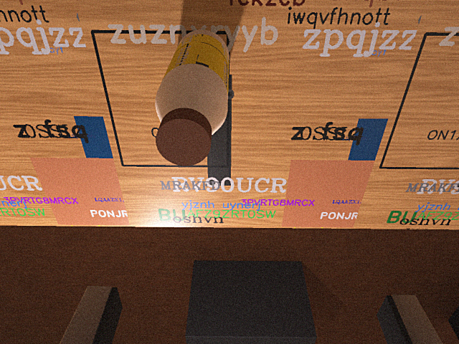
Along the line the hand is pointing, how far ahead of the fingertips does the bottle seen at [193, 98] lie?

0.117 metres

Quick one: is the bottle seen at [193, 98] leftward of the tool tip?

Yes

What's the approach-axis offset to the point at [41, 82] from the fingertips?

0.241 metres

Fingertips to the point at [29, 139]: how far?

0.338 metres

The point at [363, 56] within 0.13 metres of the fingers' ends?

No

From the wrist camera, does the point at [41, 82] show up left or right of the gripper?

Left

